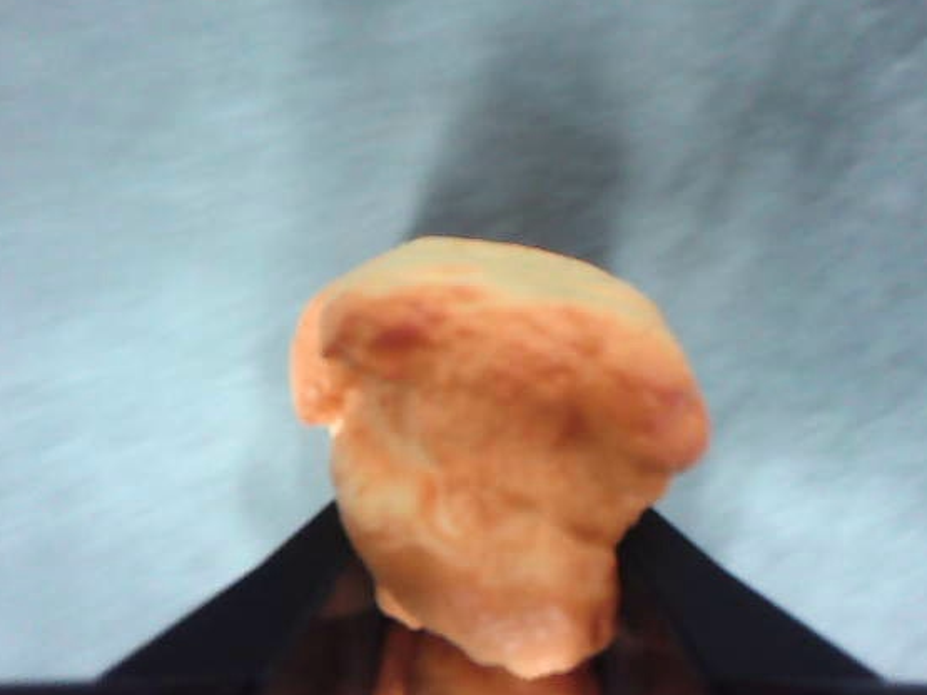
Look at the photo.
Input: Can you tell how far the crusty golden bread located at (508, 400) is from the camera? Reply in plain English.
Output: The distance from the camera to the crusty golden bread located at (508, 400) comes out to 8.0 cm.
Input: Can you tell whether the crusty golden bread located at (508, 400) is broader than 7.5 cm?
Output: Nope.
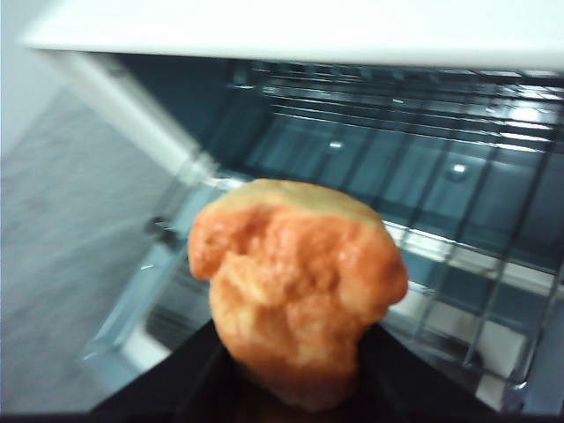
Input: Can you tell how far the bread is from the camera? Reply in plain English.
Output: The distance from the camera to the bread comes out to 8.0 cm.
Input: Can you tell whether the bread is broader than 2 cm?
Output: Yep.
